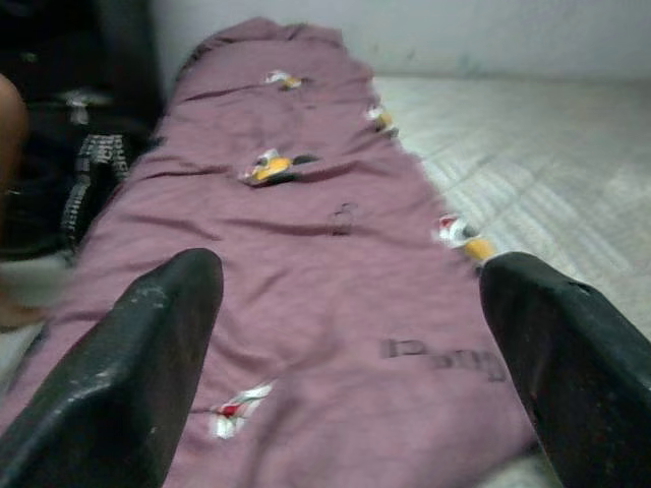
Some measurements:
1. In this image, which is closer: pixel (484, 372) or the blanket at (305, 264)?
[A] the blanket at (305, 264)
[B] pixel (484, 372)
B
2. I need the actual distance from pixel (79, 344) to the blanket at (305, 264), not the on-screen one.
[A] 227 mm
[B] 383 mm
B
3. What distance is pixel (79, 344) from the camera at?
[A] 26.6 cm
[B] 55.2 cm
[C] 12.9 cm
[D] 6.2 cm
D
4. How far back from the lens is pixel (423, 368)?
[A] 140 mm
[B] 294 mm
B
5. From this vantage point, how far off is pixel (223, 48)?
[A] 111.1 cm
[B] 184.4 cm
A
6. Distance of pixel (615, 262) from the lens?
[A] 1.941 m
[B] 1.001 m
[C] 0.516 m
C
